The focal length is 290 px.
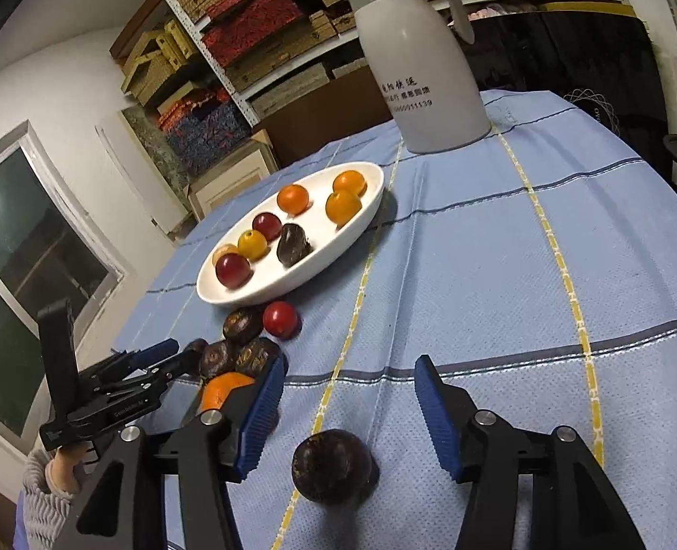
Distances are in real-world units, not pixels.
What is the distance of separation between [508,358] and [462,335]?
0.107ft

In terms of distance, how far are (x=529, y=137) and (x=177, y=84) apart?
180.0 centimetres

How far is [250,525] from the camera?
0.121 m

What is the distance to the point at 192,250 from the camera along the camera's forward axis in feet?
2.007

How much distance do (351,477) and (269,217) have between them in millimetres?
314

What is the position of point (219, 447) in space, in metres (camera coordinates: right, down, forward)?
(-0.034, 0.047, 0.065)

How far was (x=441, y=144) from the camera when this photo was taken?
348mm

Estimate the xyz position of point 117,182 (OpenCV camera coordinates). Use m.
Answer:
(-1.175, -0.502, 1.153)

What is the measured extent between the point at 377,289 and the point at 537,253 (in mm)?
123

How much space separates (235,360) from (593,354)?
0.847 feet

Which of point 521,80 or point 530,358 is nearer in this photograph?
point 530,358

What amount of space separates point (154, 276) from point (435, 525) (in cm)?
161.8

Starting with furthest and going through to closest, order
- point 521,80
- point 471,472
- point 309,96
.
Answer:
1. point 309,96
2. point 521,80
3. point 471,472

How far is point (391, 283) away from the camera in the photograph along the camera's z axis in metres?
0.219

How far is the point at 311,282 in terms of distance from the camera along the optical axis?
27.3cm

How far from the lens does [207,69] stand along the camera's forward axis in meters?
1.282

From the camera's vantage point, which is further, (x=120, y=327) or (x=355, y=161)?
(x=120, y=327)

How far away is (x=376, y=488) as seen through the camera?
0.377ft

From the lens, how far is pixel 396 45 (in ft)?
0.895

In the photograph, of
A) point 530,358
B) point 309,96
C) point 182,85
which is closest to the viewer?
point 530,358

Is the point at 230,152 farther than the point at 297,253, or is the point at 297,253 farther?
the point at 230,152

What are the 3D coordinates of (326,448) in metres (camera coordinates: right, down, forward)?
(-0.006, 0.084, 0.123)

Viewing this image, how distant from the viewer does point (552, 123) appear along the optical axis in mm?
258
